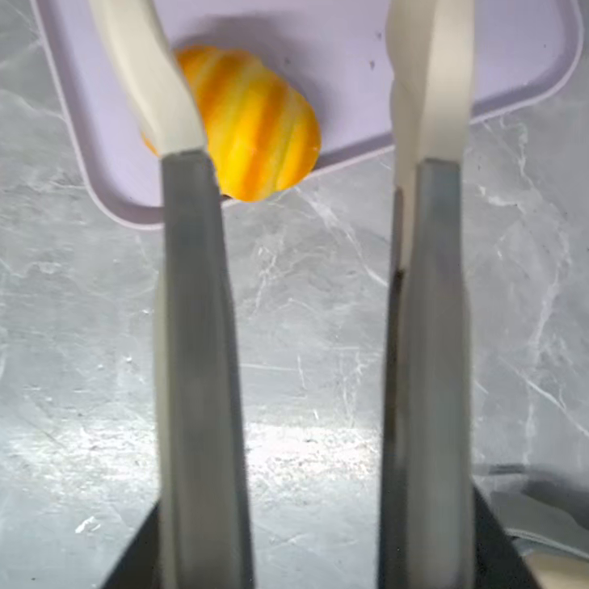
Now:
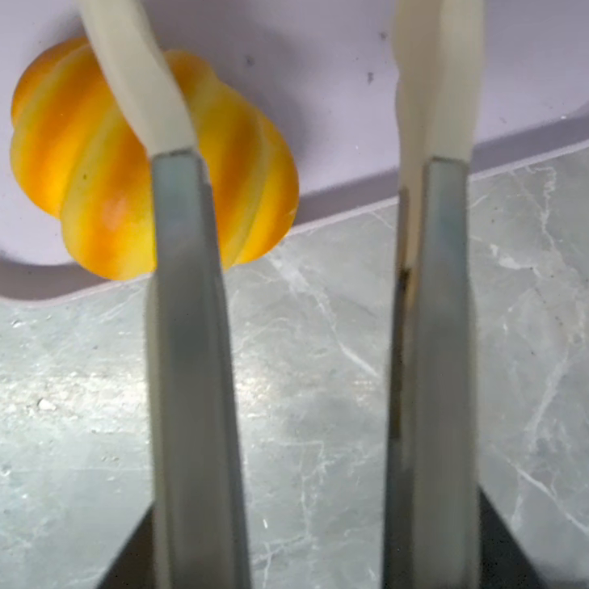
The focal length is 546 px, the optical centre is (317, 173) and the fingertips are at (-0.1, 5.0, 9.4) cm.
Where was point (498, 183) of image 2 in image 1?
[478, 138]
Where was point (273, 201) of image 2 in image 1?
[298, 149]
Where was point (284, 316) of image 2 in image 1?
[322, 245]
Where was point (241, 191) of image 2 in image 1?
[272, 144]
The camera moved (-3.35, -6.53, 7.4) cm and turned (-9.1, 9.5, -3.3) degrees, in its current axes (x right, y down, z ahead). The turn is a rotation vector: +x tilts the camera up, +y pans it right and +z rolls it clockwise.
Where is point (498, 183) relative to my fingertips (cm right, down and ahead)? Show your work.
Same point in image 1: (478, 138)
Lens distortion: small
Without the rotation = (478, 138) rotated by (9.1, -9.5, 3.3) degrees = (390, 59)
Parallax in y = 59 - 183 = -124 px
Pixels from centre = 59 - 173 = -114 px
Depth = (focal length * move down - pixels from centre * move ahead) / parallax = (546 * (-6.53) - (-114) * 7.4) / (-124) = (-3565.38 - (-843.6)) / (-124) = -2721.78 / (-124) = 21.9 cm
Right of the camera = (x - centre x) * depth / focal length = (498 - 317) * 21.9 / 546 = 7.3 cm
Down from the camera = (y - centre y) * depth / focal length = (183 - 173) * 21.9 / 546 = 0.4 cm
From the fingertips = (right, down, depth) - fingertips = (7.3, 0.4, 21.9) - (-0.1, 5.0, 9.4) = (7.4, -4.6, 12.5) cm
Is that point where the fingertips would close? no
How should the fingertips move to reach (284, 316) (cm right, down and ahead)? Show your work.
Same point in image 1: (322, 245)
Lens distortion: small
Without the rotation = (322, 245) rotated by (9.1, -9.5, 3.3) degrees = (229, 156)
Parallax in y = 156 - 316 = -160 px
Pixels from centre = 156 - 173 = -17 px
Depth = (focal length * move down - pixels from centre * move ahead) / parallax = (546 * (-6.53) - (-17) * 7.4) / (-160) = (-3565.38 - (-125.8)) / (-160) = -3439.58 / (-160) = 21.5 cm
Right of the camera ~ -1.3 cm
Down from the camera ~ 5.3 cm
From the fingertips = (right, down, depth) - fingertips = (-1.3, 5.3, 21.5) - (-0.1, 5.0, 9.4) = (-1.2, 0.3, 12.1) cm
Is that point where the fingertips would close? no
